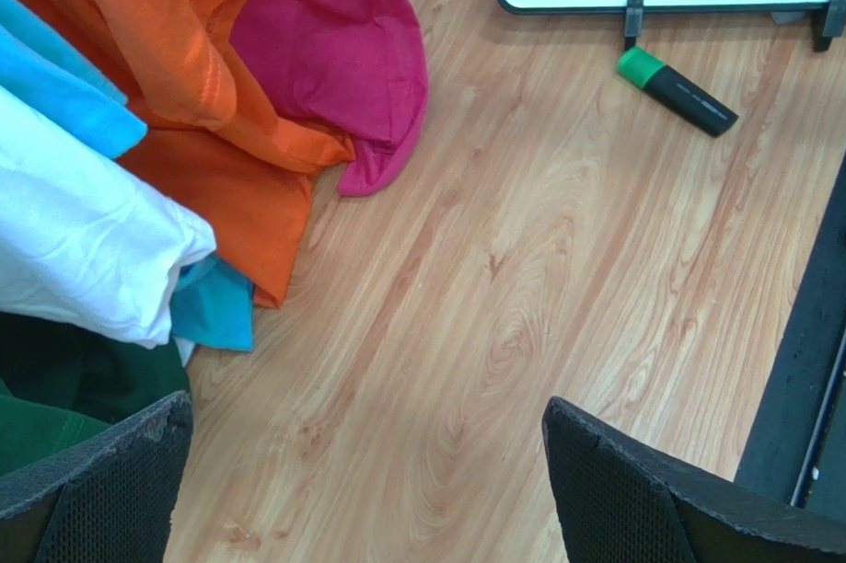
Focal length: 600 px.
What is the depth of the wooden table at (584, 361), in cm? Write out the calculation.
Real size ≈ 35.8 cm
Edges: (298, 260), (751, 421)
Size in the image = √((751 − 298)² + (421 − 260)²) = 481 px
Distance = focal length × real size / size in the image = 600 × 35.8 / 481 = 44.7 cm
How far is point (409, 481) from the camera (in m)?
0.427
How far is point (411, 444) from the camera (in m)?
0.437
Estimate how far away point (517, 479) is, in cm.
41.1
